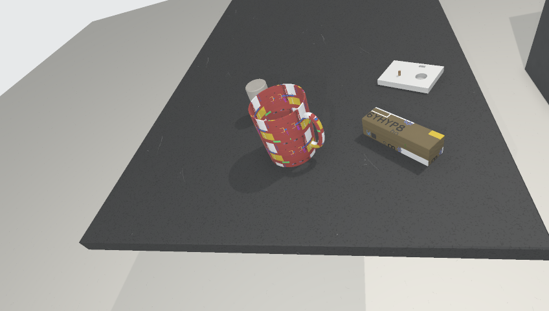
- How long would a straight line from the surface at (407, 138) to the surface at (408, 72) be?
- 21.0 cm
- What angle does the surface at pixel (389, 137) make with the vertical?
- 0°
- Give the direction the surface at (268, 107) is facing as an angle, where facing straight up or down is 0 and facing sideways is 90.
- 89°
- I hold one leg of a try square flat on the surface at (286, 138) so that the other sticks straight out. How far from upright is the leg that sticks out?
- 88°
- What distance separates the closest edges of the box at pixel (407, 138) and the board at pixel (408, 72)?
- 10.3 cm
